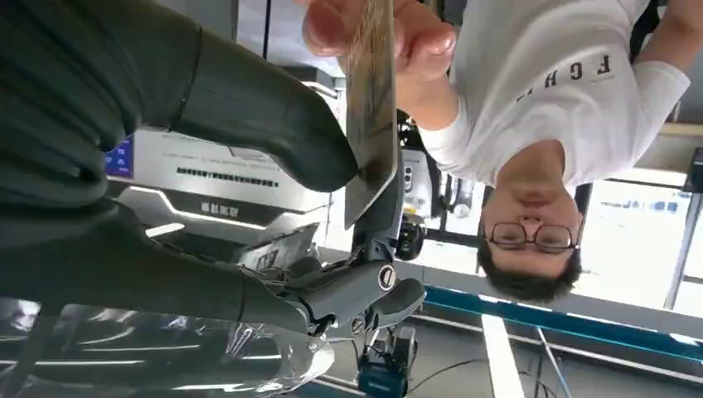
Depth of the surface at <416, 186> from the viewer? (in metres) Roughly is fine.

About 1.85 metres.

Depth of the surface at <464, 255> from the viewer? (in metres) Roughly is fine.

About 5.39 metres.

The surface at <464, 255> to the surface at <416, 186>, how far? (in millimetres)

About 3896 millimetres.

